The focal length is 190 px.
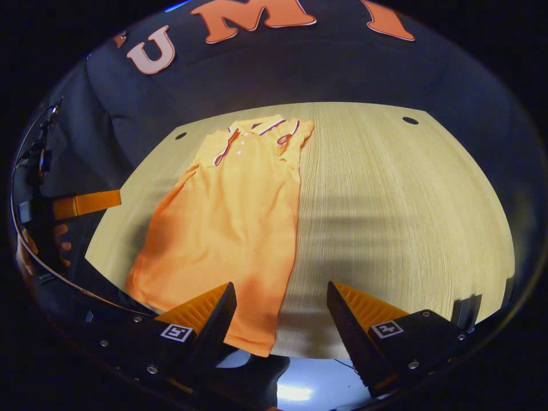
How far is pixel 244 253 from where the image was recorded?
24.3 cm

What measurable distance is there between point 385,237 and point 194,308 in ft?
0.783

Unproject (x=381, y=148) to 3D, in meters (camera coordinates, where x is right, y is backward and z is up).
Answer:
(0.228, -0.327, 0.140)

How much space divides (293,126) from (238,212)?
0.991 ft

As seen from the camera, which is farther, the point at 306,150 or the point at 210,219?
the point at 306,150

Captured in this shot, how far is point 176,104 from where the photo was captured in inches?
23.31

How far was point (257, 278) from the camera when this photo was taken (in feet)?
0.706

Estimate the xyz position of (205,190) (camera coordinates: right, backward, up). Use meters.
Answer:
(-0.136, -0.348, 0.035)

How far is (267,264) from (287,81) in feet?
2.046

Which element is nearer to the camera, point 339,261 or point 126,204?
point 339,261

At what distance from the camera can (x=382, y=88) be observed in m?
0.410

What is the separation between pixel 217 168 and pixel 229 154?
0.185 ft

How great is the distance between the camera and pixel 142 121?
2.051ft

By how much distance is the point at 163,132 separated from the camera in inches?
28.37

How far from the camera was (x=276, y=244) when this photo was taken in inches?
9.50

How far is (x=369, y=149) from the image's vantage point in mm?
334

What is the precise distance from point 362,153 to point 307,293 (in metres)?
0.310

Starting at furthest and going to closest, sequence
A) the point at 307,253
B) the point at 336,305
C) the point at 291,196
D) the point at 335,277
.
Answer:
the point at 291,196
the point at 307,253
the point at 335,277
the point at 336,305

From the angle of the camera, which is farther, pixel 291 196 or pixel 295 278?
pixel 291 196

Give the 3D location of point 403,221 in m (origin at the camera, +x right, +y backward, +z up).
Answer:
(0.189, -0.218, -0.026)

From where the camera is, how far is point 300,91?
52.1 centimetres

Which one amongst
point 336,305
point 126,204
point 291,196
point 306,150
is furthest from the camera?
point 126,204

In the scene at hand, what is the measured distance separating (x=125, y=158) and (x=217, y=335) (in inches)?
37.82
